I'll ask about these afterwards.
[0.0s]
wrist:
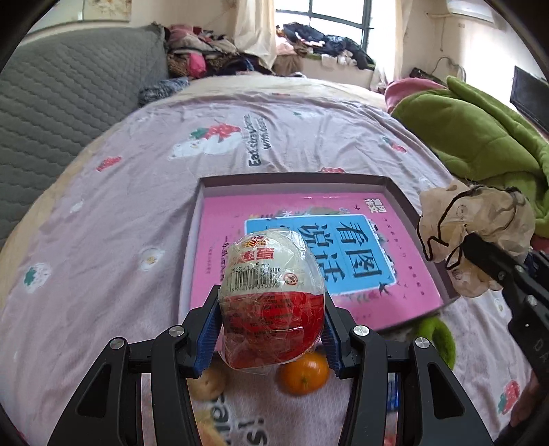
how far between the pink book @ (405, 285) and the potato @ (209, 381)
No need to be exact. about 9 in
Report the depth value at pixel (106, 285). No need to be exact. about 7 in
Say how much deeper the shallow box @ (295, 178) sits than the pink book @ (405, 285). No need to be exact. about 4 in
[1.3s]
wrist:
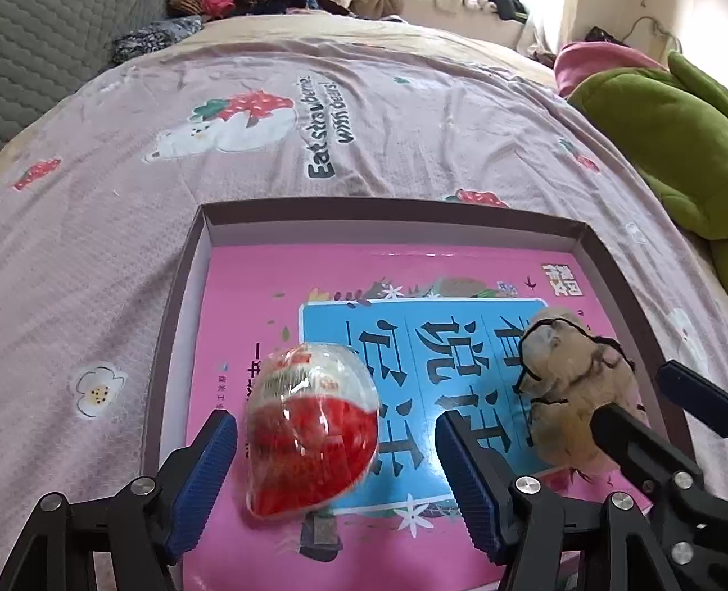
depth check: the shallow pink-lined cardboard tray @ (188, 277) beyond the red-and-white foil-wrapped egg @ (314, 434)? yep
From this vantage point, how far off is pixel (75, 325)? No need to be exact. about 6 in
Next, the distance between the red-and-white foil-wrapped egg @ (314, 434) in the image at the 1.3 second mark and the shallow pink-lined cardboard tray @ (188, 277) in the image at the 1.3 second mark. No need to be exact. about 5 in
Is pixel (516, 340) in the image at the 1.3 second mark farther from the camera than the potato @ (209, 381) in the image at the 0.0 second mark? yep
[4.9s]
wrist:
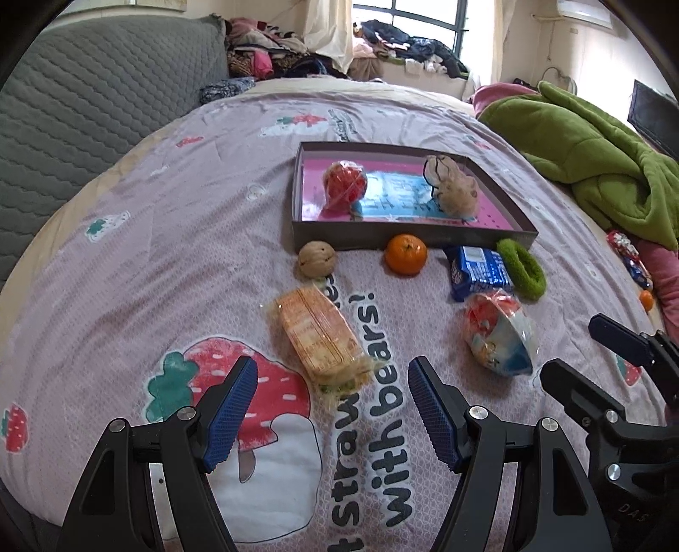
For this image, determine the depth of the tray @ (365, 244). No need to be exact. about 10 in
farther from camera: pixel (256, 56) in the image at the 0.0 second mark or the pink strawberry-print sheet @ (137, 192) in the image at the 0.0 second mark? pixel (256, 56) in the image at the 0.0 second mark
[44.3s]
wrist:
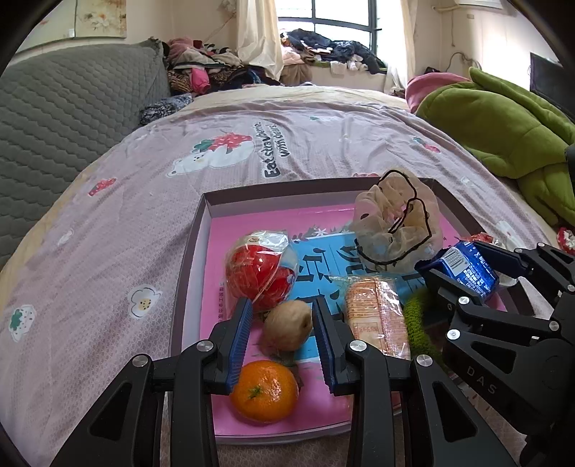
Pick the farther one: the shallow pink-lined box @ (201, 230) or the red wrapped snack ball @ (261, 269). the shallow pink-lined box
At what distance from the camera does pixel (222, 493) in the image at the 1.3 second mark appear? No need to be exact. about 5 in
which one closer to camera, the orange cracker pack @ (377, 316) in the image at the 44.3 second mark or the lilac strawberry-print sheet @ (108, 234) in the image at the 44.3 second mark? the orange cracker pack
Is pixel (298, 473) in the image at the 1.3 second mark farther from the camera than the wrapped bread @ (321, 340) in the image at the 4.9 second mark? nope
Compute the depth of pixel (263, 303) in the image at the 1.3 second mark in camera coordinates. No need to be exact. about 8 in
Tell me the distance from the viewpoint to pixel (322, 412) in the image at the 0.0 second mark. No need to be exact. about 5 in
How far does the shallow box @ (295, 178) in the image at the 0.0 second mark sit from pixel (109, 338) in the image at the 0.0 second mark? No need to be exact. about 12 in
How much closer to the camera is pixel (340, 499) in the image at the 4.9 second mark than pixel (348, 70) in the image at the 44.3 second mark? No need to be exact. 71 in
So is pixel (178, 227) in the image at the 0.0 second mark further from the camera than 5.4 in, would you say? yep
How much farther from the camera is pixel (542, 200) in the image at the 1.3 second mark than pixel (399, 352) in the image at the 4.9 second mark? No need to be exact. 5 in
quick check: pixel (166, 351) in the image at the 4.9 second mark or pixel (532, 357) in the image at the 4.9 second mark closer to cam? pixel (532, 357) in the image at the 4.9 second mark
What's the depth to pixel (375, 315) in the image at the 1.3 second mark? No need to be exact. about 8 in
